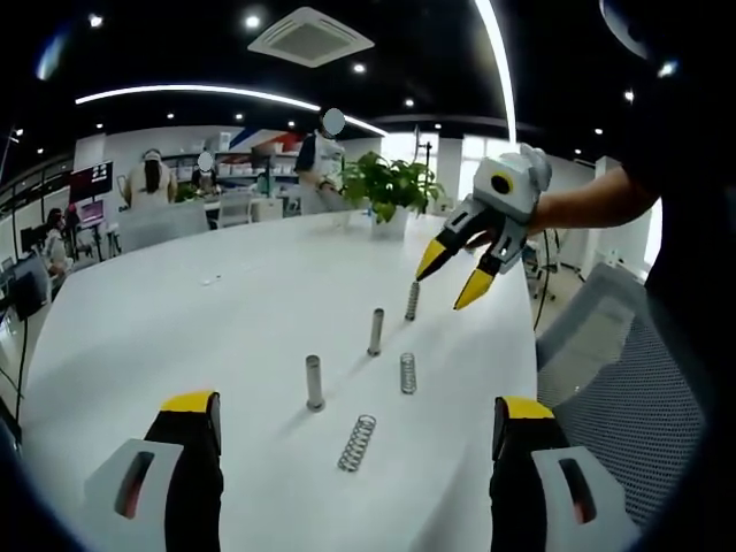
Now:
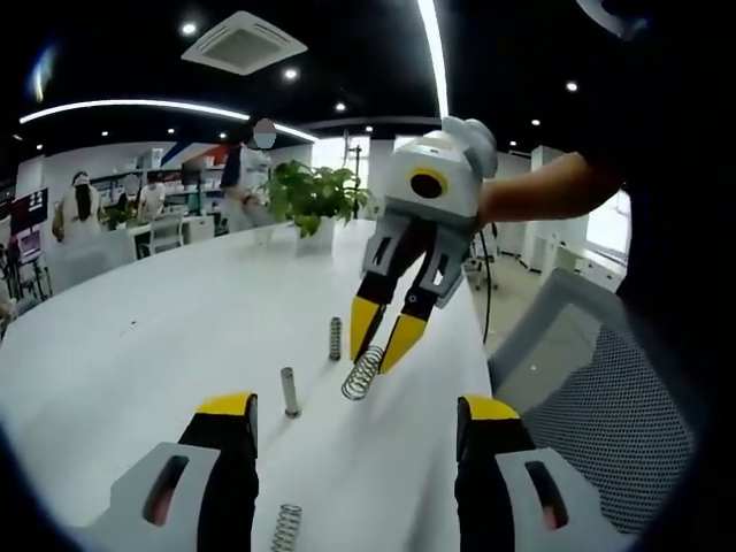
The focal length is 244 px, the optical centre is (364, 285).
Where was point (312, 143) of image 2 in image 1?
[381, 136]
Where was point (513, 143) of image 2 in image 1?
[578, 151]
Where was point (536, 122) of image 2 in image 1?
[599, 131]
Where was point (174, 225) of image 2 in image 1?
[243, 205]
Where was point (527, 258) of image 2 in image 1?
[586, 272]
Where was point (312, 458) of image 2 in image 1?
[386, 388]
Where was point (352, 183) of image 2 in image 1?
[426, 177]
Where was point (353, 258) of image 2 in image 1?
[420, 247]
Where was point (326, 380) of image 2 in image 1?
[401, 333]
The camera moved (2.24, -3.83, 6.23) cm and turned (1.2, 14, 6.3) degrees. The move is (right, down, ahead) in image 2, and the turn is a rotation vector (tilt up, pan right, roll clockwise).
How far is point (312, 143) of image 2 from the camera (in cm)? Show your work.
Match in image 1: (381, 136)
Lens distortion: too large to triangulate
Depth ≈ 504.7 cm
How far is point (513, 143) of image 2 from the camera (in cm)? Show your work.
Match in image 1: (578, 151)
Lens distortion: too large to triangulate
Depth ≈ 391.8 cm
